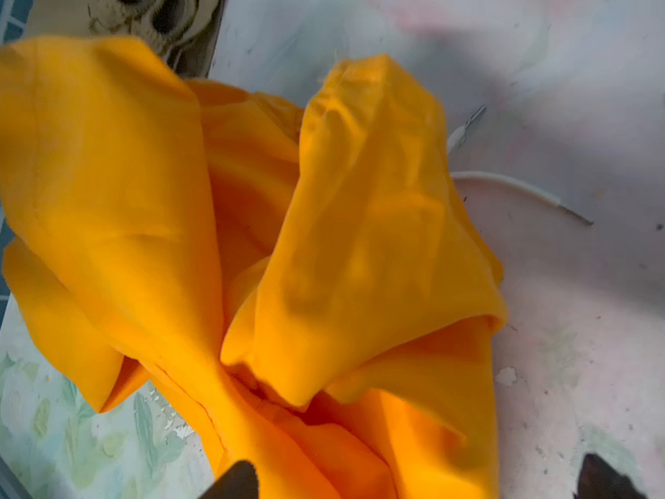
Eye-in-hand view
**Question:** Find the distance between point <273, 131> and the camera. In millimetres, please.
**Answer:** About 205 millimetres

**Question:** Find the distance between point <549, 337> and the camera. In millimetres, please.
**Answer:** About 175 millimetres

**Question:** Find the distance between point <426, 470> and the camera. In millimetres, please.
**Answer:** About 141 millimetres

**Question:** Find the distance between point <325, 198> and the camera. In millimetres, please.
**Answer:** About 138 millimetres

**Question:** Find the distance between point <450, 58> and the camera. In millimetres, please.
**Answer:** About 233 millimetres

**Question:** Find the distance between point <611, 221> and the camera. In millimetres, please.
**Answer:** About 165 millimetres

